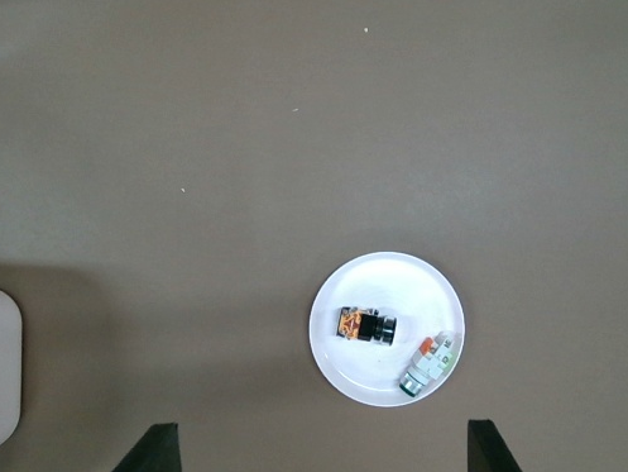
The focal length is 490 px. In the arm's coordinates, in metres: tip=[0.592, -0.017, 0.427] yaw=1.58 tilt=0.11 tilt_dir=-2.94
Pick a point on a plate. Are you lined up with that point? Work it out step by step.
Plate: at (398, 285)
Where the gripper would land: (350, 298)
Error right in the image ≈ 0.057 m
Error up in the image ≈ 0.014 m
Image right, in the arm's axes = (cos(yaw), sin(yaw)) = (cos(1.58), sin(1.58)) = (-0.009, 1.000)
Image up, in the arm's axes = (-sin(yaw), cos(yaw)) = (-1.000, -0.009)
Move = error right * image right + error up * image up = 0.057 * (-0.009, 1.000) + 0.014 * (-1.000, -0.009) = (-0.015, 0.057) m
Goal = tip + move = (0.592, -0.017) + (-0.015, 0.057) = (0.577, 0.040) m
Length of the move = sqrt((-0.015)^2 + 0.057^2) = 0.059 m
Lined up (within 0.02 m)? 0.059 >= 0.02, so no
